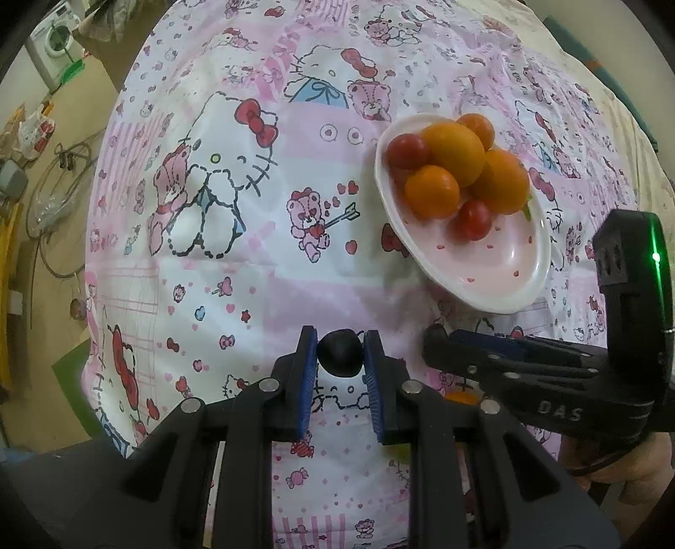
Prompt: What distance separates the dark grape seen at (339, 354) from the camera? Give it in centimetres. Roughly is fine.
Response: 11 centimetres

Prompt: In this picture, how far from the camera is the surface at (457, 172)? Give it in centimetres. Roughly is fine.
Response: 18 centimetres

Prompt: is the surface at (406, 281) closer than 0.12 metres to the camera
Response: no

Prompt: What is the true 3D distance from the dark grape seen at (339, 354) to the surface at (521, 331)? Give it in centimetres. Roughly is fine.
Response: 19 centimetres

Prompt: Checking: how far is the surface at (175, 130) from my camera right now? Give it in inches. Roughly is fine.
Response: 6 inches

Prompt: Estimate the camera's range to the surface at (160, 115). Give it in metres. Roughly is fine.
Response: 0.17 metres

